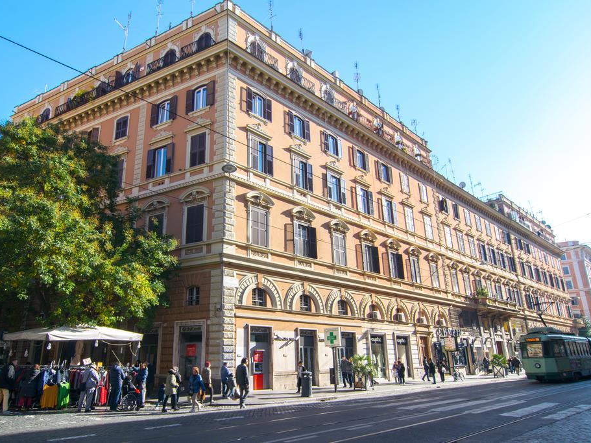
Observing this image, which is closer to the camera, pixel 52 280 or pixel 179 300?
pixel 52 280

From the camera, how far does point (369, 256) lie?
29.1 m

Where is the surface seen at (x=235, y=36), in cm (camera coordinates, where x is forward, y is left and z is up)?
(2452, 330, 1023)

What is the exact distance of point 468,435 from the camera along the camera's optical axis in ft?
29.5

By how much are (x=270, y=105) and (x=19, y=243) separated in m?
15.1

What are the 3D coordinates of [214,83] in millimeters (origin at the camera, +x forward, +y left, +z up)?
(23453, 4291, 7314)

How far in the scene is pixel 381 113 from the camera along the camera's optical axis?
120 feet

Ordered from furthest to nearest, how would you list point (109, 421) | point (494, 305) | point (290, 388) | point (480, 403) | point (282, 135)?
point (494, 305)
point (282, 135)
point (290, 388)
point (480, 403)
point (109, 421)

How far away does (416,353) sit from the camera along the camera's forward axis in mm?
30828

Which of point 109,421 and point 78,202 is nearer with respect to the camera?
point 109,421

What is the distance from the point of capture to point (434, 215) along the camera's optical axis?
38857mm

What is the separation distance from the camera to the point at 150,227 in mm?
23020

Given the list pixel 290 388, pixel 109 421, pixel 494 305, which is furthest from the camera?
pixel 494 305

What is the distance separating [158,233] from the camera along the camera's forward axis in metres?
22.6

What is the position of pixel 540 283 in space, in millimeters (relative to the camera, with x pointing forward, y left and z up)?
(57116, -31519, -8002)

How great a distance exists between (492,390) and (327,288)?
31.1 feet

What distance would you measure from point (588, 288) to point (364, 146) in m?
64.4

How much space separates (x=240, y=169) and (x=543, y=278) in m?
52.2

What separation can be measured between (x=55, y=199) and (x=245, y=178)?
28.1ft

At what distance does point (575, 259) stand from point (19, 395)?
8634 centimetres

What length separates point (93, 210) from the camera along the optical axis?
1933 centimetres

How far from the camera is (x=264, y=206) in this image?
74.9 feet

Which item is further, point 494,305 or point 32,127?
point 494,305
